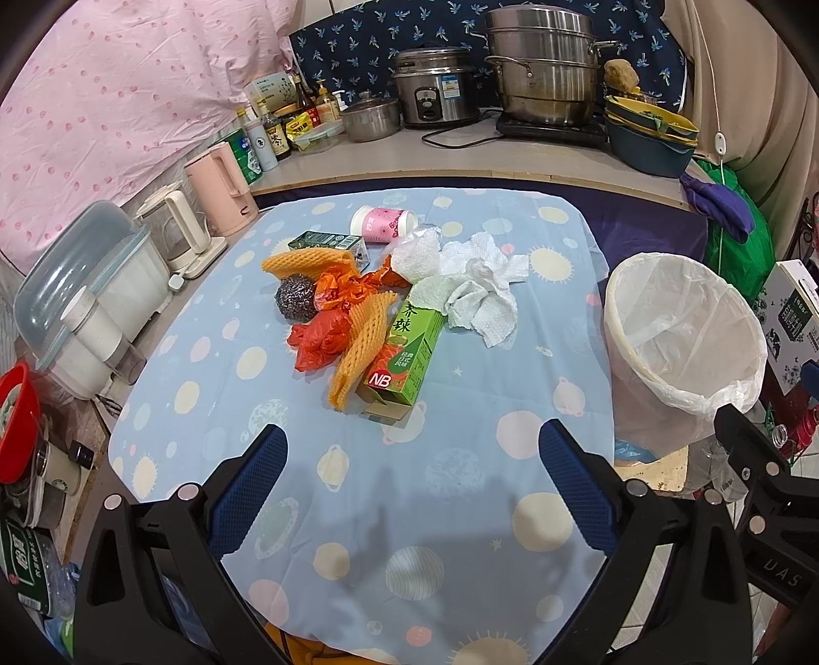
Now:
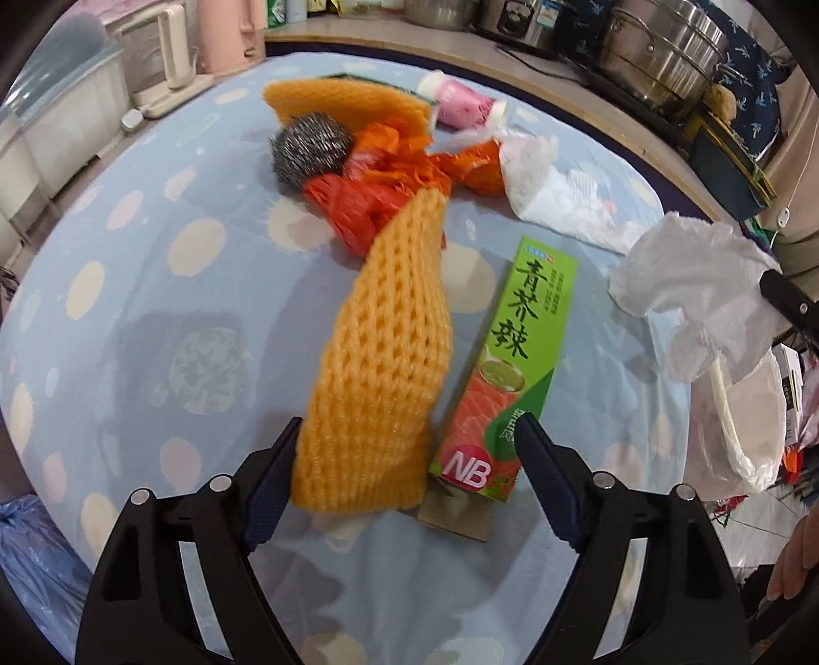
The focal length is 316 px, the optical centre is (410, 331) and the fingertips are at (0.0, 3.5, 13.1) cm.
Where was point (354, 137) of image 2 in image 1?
[315, 284]
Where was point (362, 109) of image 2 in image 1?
[314, 265]
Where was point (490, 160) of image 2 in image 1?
[388, 269]
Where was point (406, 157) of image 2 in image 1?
[344, 286]
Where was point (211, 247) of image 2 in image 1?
[260, 361]
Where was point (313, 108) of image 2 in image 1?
[291, 270]
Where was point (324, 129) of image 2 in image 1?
[297, 285]
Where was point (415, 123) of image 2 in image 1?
[343, 264]
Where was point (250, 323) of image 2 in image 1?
[286, 394]
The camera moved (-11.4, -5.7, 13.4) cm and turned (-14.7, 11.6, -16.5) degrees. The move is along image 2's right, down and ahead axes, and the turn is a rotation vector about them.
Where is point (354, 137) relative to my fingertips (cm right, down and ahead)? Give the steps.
Same point in image 1: (315, 284)
Lens distortion: large, but it has little effect on this depth
Corrected for the turn = (315, 284) rotated by (14.7, -11.6, 16.5) degrees = (262, 147)
Parallax in x = 262 - 354 = -92 px
Pixels from centre = 262 - 410 = -148 px
Depth = (focal length * move right - pixels from centre * move ahead) / parallax = (316 * (-11.4) - (-148) * 13.4) / (-92) = (-3602.4 - (-1983.2)) / (-92) = -1619.2 / (-92) = 17.6 cm
Right of the camera ~ -3.6 cm
Down from the camera ~ -12.7 cm
From the fingertips = (right, down, depth) - fingertips = (-3.6, -12.7, 17.6) - (0.0, 3.5, 13.1) = (-3.6, -16.2, 4.5) cm
Between the fingers? no
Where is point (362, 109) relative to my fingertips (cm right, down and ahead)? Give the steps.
Same point in image 1: (314, 265)
Lens distortion: large, but it has little effect on this depth
Corrected for the turn = (314, 265) rotated by (14.7, -11.6, 16.5) degrees = (265, 123)
Parallax in x = 265 - 362 = -97 px
Pixels from centre = 265 - 410 = -145 px
Depth = (focal length * move right - pixels from centre * move ahead) / parallax = (316 * (-11.4) - (-145) * 13.4) / (-97) = (-3602.4 - (-1943)) / (-97) = -1659.4 / (-97) = 17.1 cm
Right of the camera ~ -3.2 cm
Down from the camera ~ -14.9 cm
From the fingertips = (right, down, depth) - fingertips = (-3.2, -14.9, 17.1) - (0.0, 3.5, 13.1) = (-3.2, -18.4, 4.0) cm
Between the fingers? no
